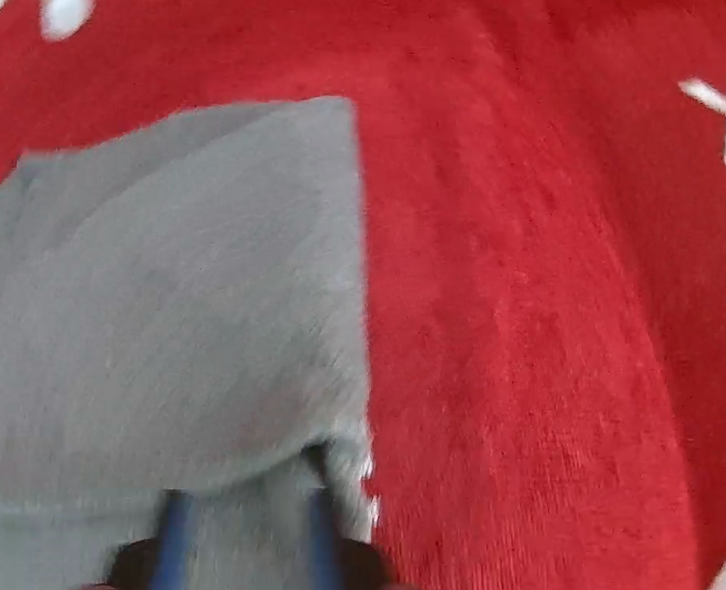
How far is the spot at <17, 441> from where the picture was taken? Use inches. Roughly 6.8 in.
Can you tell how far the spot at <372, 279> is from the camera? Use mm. About 205 mm.
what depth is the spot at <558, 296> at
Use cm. About 20.2 cm from the camera.
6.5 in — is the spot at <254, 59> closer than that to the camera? No.
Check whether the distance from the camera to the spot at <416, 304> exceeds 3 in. Yes.
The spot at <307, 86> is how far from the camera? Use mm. Its depth is about 263 mm.
